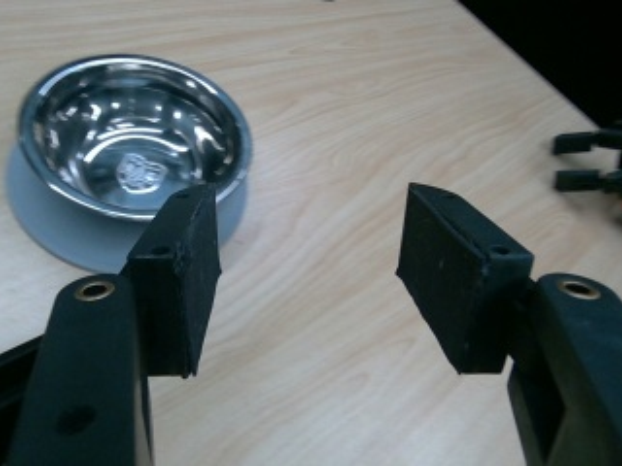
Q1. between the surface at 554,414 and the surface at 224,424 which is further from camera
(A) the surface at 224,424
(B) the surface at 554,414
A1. A

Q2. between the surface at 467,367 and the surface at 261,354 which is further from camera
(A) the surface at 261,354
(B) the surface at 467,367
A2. A

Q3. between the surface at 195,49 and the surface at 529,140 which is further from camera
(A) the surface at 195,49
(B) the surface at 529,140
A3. B

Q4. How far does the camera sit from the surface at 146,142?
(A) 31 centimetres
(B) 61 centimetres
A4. A

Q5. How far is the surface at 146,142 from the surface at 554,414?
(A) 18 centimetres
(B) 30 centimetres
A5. B

